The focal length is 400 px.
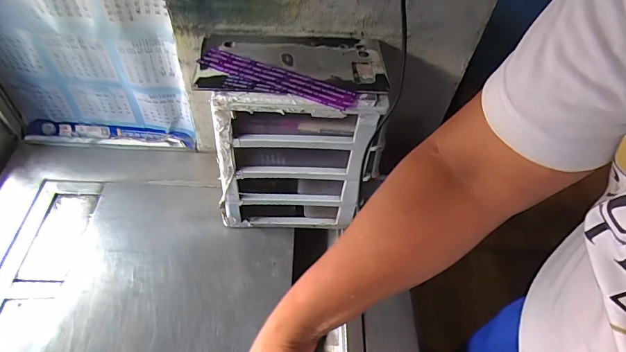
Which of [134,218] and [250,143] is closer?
[250,143]

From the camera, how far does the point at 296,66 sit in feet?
1.67

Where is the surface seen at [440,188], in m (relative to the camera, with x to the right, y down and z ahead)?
(0.101, 0.010, 0.317)

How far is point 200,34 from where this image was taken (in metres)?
0.56

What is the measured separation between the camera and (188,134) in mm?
737

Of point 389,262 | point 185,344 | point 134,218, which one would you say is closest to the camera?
point 389,262

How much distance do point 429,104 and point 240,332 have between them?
440 millimetres

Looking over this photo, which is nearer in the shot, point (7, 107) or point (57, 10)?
point (57, 10)

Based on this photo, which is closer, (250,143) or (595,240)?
(595,240)

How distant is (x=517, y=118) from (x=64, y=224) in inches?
26.03

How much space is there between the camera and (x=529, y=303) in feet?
1.19

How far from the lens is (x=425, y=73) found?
1.963 ft

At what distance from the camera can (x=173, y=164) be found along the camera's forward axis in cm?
71.2

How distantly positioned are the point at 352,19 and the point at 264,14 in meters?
0.12

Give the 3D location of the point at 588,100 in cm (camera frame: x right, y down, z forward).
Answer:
(15.5, -4.3, 22.6)

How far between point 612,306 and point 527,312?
0.13 m

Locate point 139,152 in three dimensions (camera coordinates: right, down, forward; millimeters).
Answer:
(-321, -43, 739)

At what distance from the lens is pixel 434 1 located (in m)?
0.52

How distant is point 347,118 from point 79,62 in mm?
447

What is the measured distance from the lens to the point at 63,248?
24.07 inches

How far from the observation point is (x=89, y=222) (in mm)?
641

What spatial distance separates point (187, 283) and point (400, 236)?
0.37 meters

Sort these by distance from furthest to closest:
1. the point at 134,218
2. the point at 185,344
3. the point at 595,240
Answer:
the point at 134,218 > the point at 185,344 > the point at 595,240
